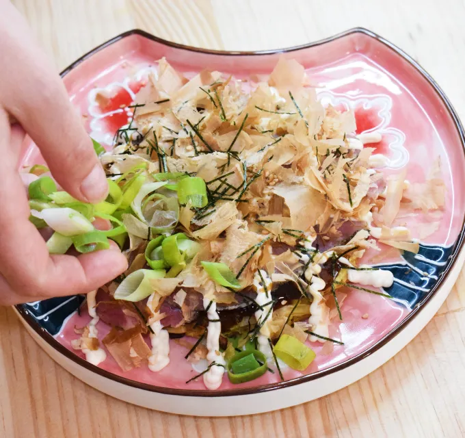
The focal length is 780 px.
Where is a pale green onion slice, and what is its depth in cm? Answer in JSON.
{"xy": [65, 221], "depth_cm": 29.8}
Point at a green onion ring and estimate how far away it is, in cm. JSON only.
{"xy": [247, 366], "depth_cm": 32.1}
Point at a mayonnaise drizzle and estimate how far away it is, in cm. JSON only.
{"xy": [213, 348], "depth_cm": 32.6}
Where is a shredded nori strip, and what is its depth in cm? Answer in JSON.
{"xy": [363, 289], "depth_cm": 34.1}
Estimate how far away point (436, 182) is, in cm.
36.2
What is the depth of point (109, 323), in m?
0.339
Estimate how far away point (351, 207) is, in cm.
34.7
